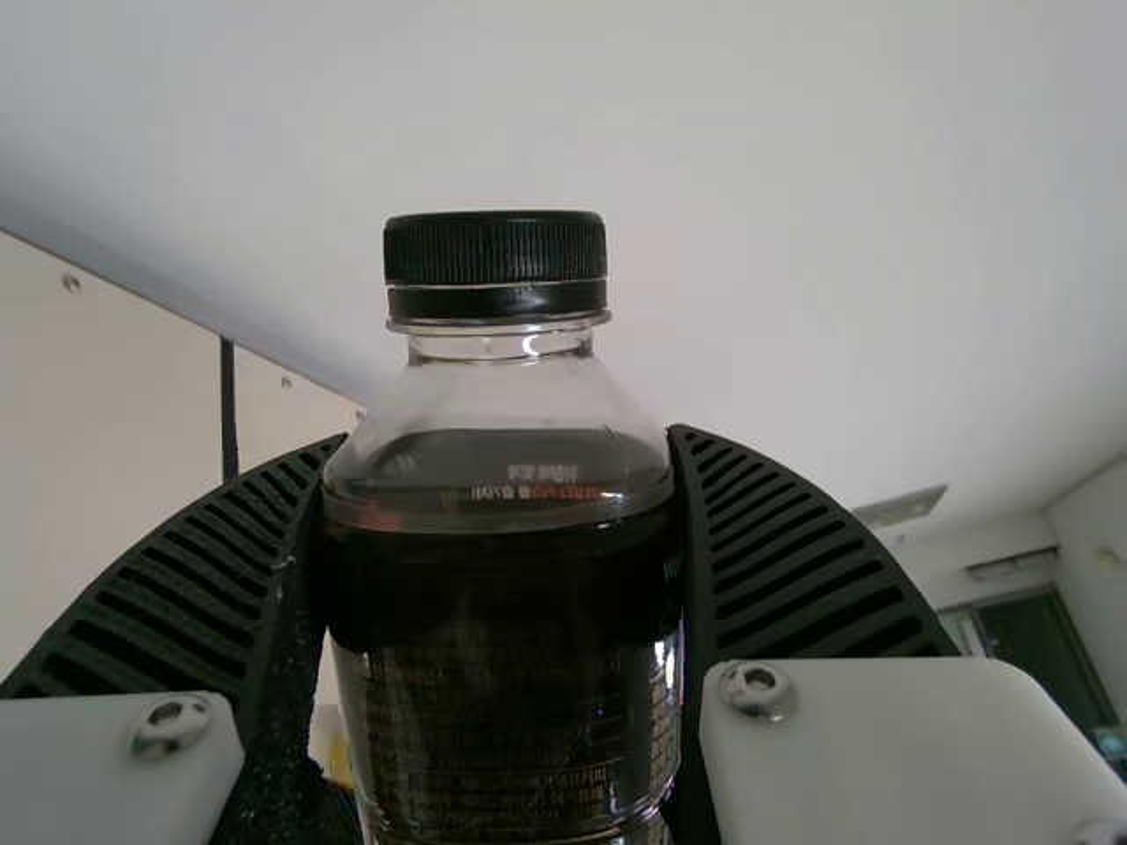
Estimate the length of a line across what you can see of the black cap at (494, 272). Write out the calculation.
Actual size ~ 1.5 cm
Opposite edges: (494, 212), (494, 317)
Size in pixels = 317 - 212 = 105 px
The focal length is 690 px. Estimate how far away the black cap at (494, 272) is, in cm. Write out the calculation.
Distance from the camera = focal length * actual size / size in pixels = 690 * 1.5 / 105 = 9.9 cm
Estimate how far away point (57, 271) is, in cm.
53.2
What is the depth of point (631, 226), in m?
0.65
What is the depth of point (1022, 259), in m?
0.75
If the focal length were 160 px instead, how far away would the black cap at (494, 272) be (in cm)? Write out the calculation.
Distance from the camera = focal length * actual size / size in pixels = 160 * 1.5 / 105 = 2.3 cm
